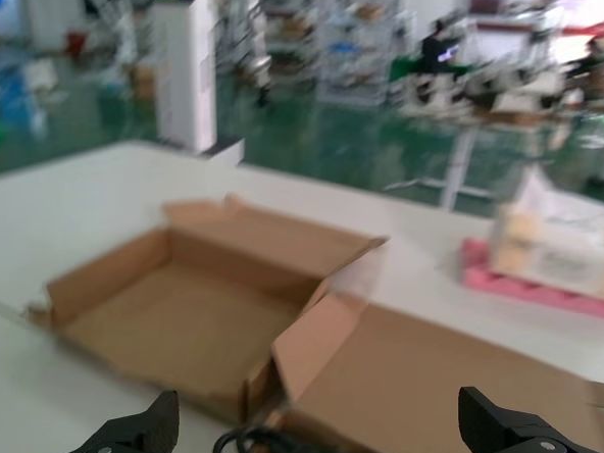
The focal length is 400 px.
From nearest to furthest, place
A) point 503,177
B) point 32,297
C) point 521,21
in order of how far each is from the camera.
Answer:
point 32,297 → point 503,177 → point 521,21

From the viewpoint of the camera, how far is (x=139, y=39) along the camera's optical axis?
17.756 feet

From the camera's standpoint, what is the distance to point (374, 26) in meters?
5.481

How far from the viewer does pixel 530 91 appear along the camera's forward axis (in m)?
1.577

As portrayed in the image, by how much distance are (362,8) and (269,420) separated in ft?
20.003

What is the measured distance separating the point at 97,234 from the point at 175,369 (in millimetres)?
337

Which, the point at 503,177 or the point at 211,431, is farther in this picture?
the point at 503,177

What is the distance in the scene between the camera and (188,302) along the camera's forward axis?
1.570 feet

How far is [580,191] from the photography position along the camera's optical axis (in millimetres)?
3095

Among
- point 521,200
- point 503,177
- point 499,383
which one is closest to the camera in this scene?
point 499,383

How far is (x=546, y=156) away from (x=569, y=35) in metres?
2.302

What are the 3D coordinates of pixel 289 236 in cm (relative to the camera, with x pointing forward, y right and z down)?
(63.1, -2.0, 1.5)

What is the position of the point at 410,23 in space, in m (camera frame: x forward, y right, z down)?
(5.570, 1.515, -2.824)

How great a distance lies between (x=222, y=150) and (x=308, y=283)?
211.4 cm

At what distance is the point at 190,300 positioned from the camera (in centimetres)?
48.1

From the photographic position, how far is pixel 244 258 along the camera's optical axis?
1.653 ft

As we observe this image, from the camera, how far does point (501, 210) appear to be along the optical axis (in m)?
0.551

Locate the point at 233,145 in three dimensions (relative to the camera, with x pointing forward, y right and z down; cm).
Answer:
(257.4, -44.0, -51.9)

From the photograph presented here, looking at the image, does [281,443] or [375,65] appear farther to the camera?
[375,65]

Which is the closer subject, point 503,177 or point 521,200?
point 521,200

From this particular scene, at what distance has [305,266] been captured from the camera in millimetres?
489

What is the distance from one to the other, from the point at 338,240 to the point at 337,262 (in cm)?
10.8

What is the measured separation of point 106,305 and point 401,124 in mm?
4983
